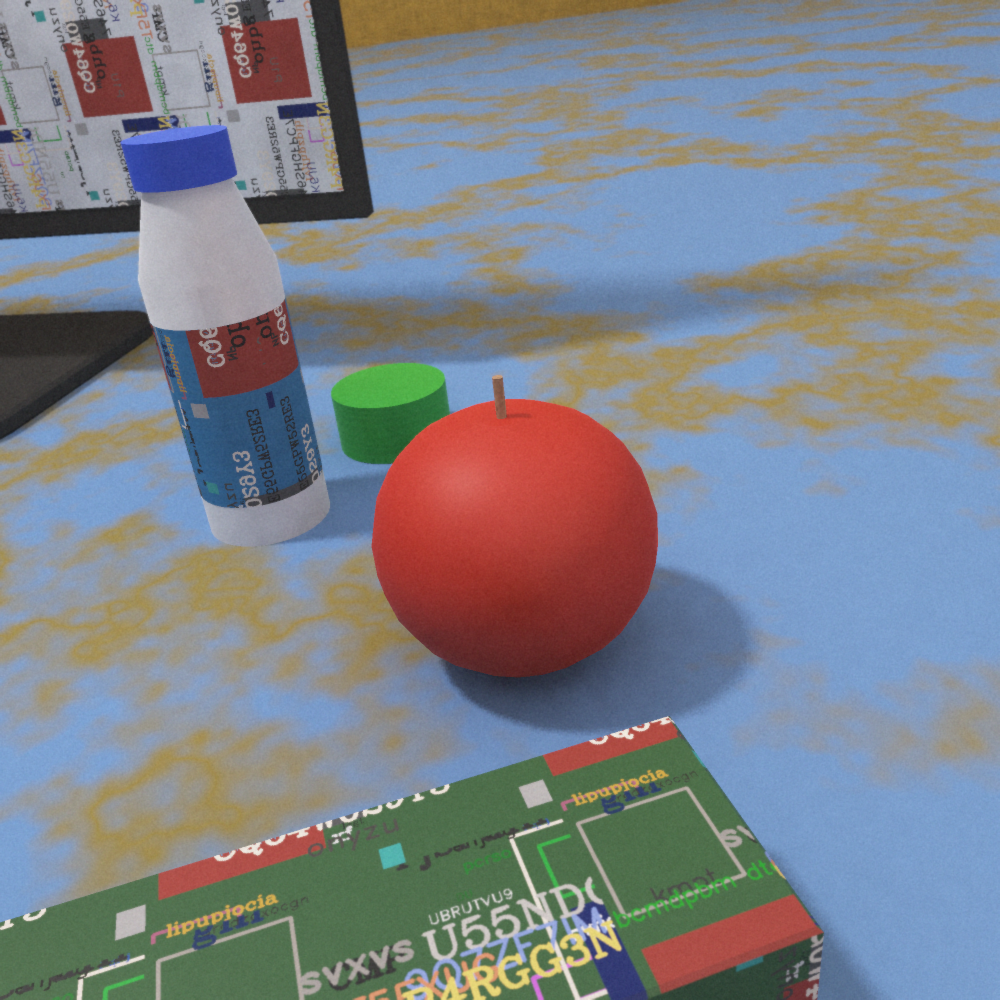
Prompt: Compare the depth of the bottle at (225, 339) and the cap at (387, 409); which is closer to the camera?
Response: The bottle

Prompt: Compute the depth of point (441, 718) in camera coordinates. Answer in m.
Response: 0.234 m

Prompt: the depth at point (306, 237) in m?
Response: 0.709 m

